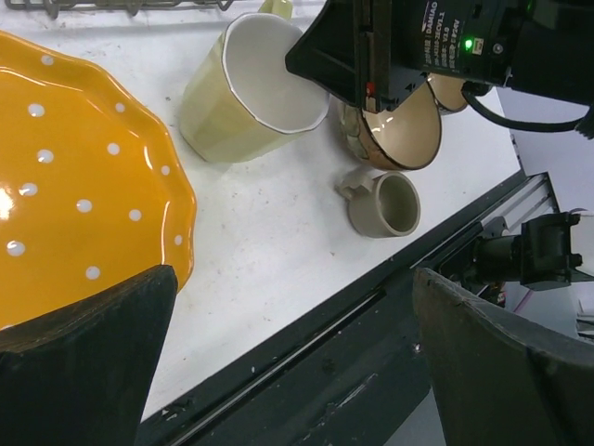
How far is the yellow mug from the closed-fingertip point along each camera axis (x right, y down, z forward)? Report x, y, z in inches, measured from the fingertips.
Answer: (-1.8, -3.4, 4.8)
